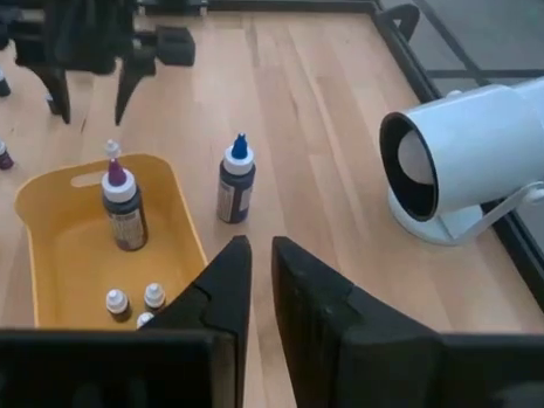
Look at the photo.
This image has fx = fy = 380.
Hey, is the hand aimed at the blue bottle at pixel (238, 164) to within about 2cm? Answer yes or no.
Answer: No.
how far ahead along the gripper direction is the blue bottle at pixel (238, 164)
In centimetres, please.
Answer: 24.0cm.
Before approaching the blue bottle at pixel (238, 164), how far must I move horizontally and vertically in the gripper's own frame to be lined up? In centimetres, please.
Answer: Right: 0.6cm and down: 3.9cm.
